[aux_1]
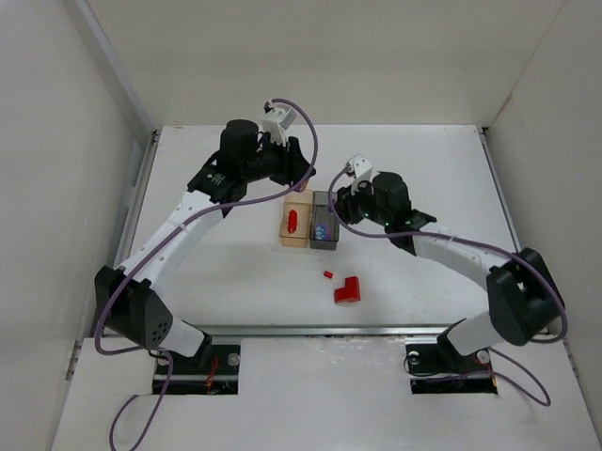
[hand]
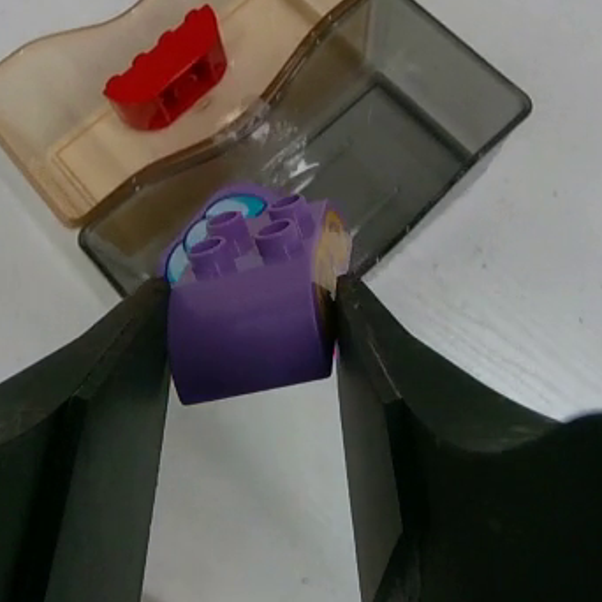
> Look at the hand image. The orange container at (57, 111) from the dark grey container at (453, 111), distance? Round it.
I get 18 centimetres.
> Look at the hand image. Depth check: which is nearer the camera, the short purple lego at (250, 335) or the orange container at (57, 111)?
It looks like the short purple lego is nearer.
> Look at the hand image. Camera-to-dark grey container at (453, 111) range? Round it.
It's about 30 centimetres away.
